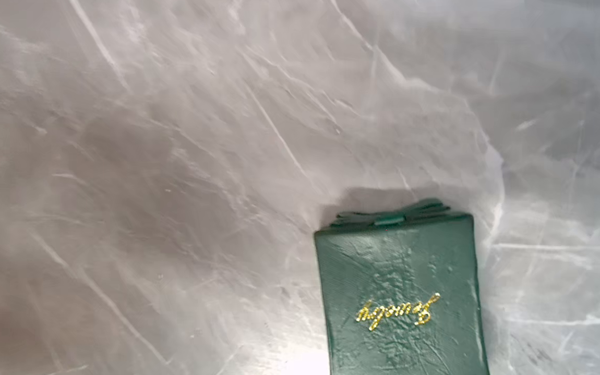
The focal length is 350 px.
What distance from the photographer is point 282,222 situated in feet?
0.719

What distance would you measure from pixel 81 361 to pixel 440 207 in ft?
0.832

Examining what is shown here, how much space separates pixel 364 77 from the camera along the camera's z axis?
0.677 ft

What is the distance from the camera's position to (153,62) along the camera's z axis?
0.245 m

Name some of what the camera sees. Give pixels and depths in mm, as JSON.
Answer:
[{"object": "lid", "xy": [401, 312], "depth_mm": 180}]

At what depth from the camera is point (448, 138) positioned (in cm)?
19.2

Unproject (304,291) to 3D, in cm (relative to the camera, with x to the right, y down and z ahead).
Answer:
(0.4, 6.0, 21.5)

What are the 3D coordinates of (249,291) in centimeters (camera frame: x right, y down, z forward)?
(-3.0, 6.1, 22.4)

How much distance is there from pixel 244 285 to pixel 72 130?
15.3cm

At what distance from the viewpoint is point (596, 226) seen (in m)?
0.168

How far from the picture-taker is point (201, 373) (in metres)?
0.232

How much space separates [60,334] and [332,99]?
0.235 meters

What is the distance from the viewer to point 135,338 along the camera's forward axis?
0.805ft

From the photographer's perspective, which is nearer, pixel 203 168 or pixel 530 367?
pixel 530 367

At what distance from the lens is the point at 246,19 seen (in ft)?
0.748

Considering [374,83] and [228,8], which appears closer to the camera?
[374,83]

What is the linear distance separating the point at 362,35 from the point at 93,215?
8.11 inches
